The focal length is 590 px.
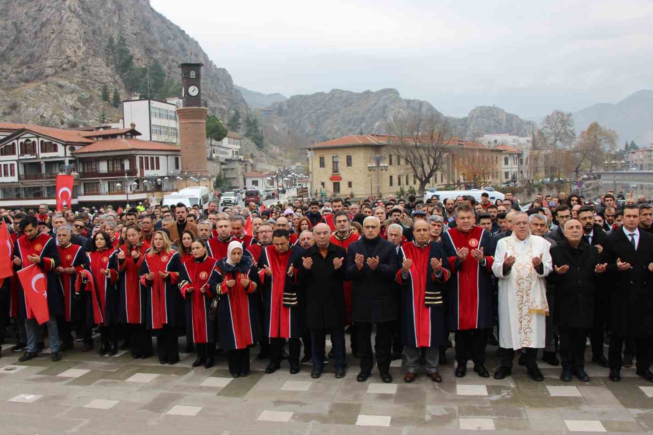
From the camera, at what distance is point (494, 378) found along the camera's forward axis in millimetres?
6988

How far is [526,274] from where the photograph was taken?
6814mm

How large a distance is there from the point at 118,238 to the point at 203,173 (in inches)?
2241

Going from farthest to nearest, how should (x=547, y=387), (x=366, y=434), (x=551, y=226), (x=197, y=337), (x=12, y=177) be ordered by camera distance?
(x=12, y=177)
(x=551, y=226)
(x=197, y=337)
(x=547, y=387)
(x=366, y=434)

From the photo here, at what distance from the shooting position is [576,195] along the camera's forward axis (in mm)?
13009

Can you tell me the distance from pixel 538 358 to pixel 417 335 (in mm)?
1984

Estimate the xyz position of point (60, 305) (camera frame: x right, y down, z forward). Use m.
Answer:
(-3.94, 1.30, 8.64)

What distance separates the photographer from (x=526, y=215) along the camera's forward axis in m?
6.78

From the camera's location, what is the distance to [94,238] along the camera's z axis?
350 inches

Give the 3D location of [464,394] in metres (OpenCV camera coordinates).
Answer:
(1.52, 1.95, 6.56)

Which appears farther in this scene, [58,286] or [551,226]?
[551,226]

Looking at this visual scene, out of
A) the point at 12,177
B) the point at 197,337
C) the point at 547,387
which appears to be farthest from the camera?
the point at 12,177

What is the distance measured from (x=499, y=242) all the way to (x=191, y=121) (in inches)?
2411

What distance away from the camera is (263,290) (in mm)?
7820

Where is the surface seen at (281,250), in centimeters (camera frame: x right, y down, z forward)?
(-57, 41, 744)

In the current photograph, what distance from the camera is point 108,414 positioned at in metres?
6.31

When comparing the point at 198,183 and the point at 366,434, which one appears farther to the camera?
the point at 198,183

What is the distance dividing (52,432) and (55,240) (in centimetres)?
391

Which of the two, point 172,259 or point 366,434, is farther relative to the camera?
point 172,259

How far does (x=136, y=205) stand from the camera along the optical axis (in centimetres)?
5612

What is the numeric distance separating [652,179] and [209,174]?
46.8 meters

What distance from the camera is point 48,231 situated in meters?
10.9

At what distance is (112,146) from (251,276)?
54.4m
